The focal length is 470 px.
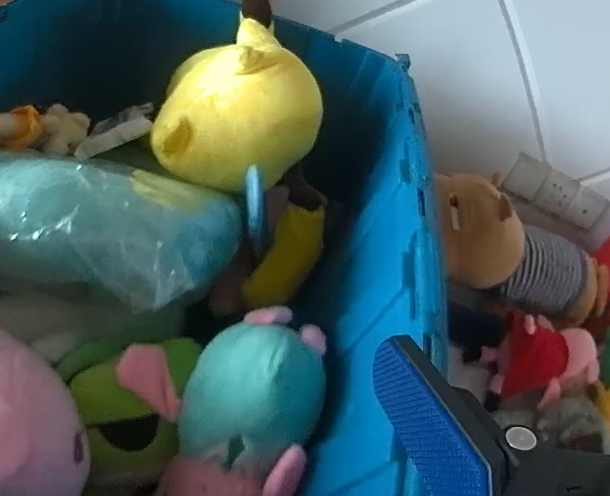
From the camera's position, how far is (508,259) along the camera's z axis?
63.7cm

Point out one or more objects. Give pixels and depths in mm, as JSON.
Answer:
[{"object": "striped shirt", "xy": [554, 273], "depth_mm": 660}, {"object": "teal dress", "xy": [239, 443], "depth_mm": 241}, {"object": "blue plastic bin", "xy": [383, 261], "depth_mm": 309}, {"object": "green plush", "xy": [117, 412], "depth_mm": 258}, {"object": "red-dressed pig", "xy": [549, 352], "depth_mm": 578}, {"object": "yellow plush", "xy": [239, 109], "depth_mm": 336}]

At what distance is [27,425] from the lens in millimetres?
156

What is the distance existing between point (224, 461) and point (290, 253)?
222mm

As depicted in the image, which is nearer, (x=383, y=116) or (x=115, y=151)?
(x=115, y=151)

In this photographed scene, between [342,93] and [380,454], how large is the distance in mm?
428

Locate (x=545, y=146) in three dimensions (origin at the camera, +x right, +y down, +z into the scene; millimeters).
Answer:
(439, -161, 743)

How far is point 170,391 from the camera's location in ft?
0.912

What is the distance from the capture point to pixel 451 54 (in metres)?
0.659

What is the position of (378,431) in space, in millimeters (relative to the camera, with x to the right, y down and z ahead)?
(39, 87, 213)

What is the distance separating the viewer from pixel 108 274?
0.239 m

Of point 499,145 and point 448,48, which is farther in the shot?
point 499,145

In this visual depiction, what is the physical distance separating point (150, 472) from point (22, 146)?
265 millimetres

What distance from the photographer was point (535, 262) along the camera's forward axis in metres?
0.658

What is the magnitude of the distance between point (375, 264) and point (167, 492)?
0.646ft

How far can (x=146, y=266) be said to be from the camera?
0.821 feet

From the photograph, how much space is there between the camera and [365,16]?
2.083 ft

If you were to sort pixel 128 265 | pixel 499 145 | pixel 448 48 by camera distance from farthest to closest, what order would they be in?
pixel 499 145 → pixel 448 48 → pixel 128 265
